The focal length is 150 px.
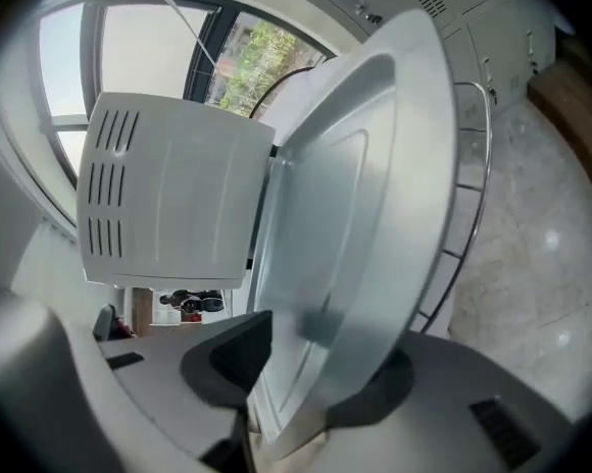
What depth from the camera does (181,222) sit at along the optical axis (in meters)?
0.16

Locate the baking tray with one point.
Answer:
[329, 245]

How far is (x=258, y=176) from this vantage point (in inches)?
7.84

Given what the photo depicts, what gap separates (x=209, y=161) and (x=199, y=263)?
5.27 inches

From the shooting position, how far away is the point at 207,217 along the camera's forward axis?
18.0 centimetres

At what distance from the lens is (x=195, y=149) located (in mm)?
148

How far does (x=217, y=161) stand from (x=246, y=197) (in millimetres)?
58

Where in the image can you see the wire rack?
(489, 153)

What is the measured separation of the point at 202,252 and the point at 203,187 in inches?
3.36

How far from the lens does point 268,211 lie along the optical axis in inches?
8.71

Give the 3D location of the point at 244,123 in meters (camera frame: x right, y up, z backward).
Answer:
(-0.066, 0.144, -0.166)

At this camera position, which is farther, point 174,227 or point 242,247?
point 242,247

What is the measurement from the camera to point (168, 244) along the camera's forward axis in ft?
0.53

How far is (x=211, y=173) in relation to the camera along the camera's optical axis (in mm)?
167

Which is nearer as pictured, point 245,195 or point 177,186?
point 177,186

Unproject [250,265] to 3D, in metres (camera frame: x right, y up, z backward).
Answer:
(-0.076, -0.049, -0.250)

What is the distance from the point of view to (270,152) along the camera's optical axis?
20.3 cm

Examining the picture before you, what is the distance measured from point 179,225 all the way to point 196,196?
0.04 meters
